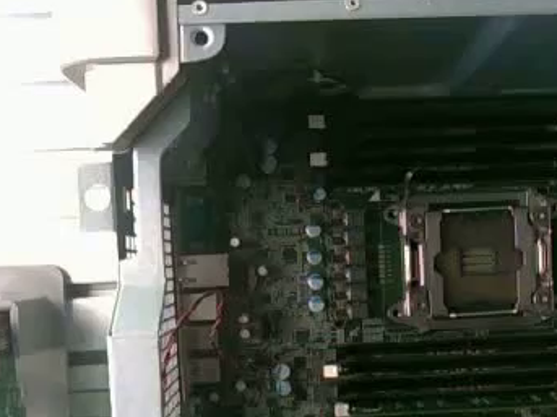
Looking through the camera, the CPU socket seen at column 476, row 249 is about 36.0 cm away.
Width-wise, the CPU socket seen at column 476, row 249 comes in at 8.4 cm.
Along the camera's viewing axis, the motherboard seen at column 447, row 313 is 35.8 cm out.
